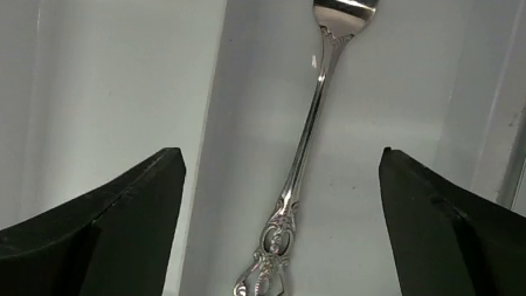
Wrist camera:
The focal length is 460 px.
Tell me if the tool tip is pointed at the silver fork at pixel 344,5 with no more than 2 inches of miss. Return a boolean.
true
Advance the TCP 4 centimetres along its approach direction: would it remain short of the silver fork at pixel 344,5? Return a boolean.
true
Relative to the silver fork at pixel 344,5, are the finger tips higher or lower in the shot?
lower
